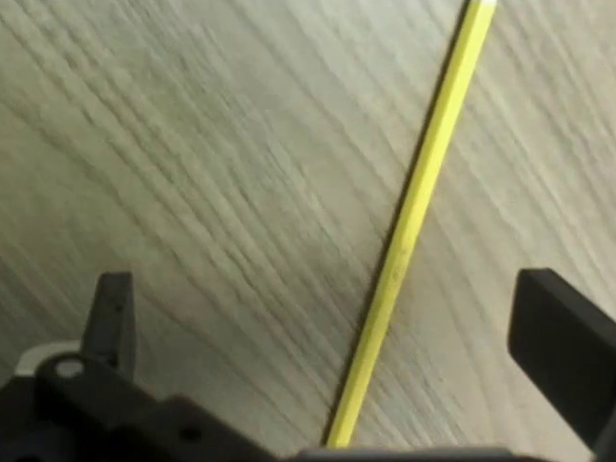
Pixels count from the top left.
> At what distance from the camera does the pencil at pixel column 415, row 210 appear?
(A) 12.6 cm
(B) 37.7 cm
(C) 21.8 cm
(C) 21.8 cm
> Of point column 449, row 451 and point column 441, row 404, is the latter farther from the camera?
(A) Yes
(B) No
(A) Yes
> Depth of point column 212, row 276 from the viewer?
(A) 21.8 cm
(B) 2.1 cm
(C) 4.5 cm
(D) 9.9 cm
(A) 21.8 cm
